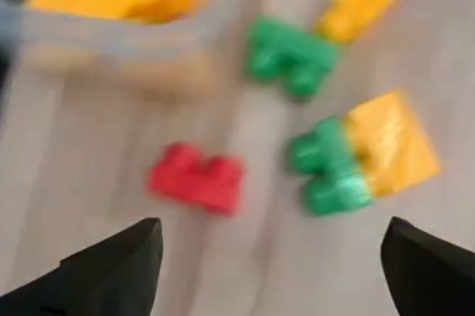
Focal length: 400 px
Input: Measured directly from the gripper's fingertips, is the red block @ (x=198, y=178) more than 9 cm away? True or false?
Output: True
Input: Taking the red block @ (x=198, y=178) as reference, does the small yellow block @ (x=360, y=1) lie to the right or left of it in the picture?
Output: Right
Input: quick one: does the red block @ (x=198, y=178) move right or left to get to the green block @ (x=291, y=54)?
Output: Right
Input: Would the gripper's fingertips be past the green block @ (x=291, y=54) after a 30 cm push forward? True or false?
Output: True
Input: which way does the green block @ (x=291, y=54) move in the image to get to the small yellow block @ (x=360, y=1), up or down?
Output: Up
